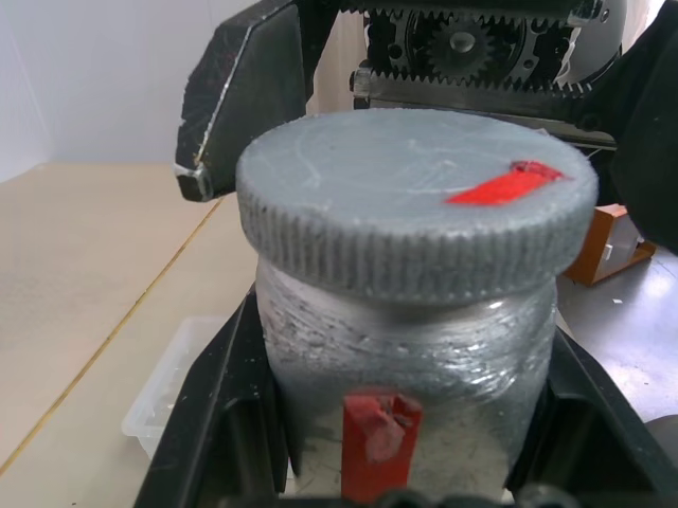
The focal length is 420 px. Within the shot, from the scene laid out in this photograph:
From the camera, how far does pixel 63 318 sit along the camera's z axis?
1.232 ft

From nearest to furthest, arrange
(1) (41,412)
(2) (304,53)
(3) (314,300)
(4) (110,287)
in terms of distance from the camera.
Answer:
(3) (314,300), (2) (304,53), (1) (41,412), (4) (110,287)

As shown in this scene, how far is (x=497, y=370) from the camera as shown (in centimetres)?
5.5

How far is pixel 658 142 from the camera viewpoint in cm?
7.3

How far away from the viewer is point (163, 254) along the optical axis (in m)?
0.47

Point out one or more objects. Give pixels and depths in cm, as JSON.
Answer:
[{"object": "jar", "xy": [407, 369], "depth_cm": 5.3}]

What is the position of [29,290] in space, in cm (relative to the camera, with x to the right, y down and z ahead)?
(-31.2, 3.5, 41.5)

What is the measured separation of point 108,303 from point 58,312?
0.142 ft

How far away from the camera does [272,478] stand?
0.217ft

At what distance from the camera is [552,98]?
9.7 centimetres

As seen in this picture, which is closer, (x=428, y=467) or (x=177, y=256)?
(x=428, y=467)

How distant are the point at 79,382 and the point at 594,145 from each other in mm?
354

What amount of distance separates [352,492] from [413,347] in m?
0.03

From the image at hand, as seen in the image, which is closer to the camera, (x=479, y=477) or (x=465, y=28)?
(x=479, y=477)

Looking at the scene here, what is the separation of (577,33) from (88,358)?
37.3cm

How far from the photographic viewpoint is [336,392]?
0.185 feet

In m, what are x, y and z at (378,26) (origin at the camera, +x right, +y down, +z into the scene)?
(0.010, -0.057, 0.103)

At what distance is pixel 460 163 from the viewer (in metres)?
0.06
